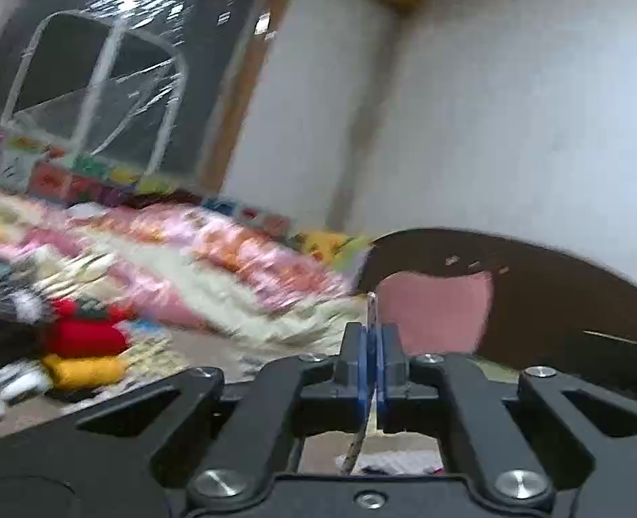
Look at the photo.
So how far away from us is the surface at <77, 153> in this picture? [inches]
84.4 in
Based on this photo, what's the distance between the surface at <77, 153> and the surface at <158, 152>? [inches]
16.3 in
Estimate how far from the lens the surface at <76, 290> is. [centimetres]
86.6 cm
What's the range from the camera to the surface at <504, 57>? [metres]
2.134 m
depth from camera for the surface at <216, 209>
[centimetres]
251.2 cm
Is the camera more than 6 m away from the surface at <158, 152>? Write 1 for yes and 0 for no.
0
